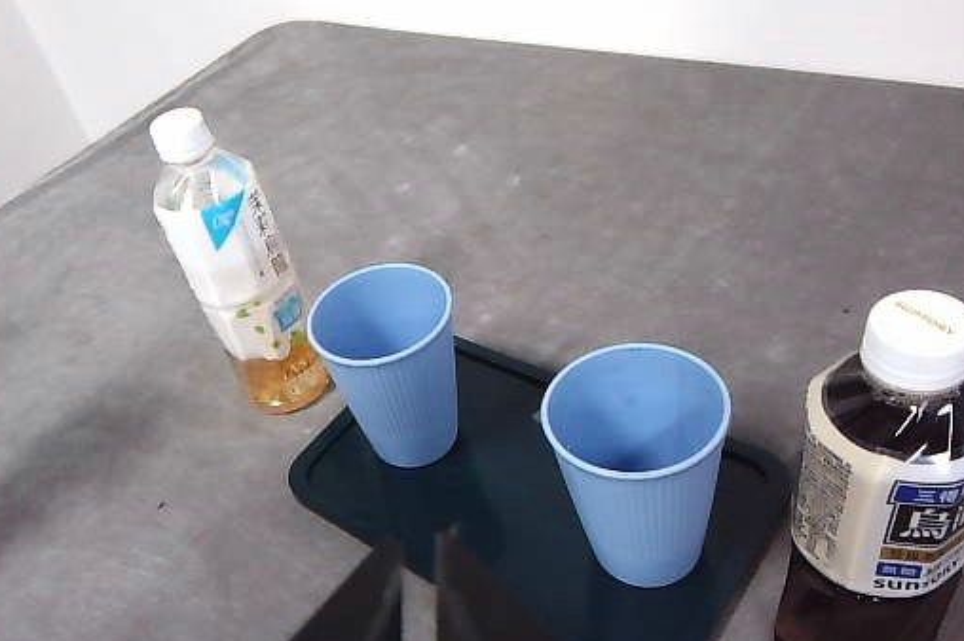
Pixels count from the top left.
In a mirrored, selfie-style preview of this shot, which way from the bottle at pixel (213, 209) is the blue cup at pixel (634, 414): right or left?
left

If you stood in front of the camera, facing it, which way, right or left, would you turn your head to look straight at the blue cup?
left

If you nudge a selection box from the cap at pixel (921, 332) to the bottle at pixel (213, 209) on this image using arrow keys, do you press right or left?
left

In pixel coordinates with the origin at the top-left and y increasing downward, which has the larger y value: the bottle at pixel (213, 209) or the blue cup?
the blue cup

Does the left side of the frame lie nearer to the cap at pixel (921, 332) than the right side does?
no

A curtain is raised over the photo from its bottom edge. Which of the blue cup or the bottle at pixel (213, 209) gets covered first?
the blue cup

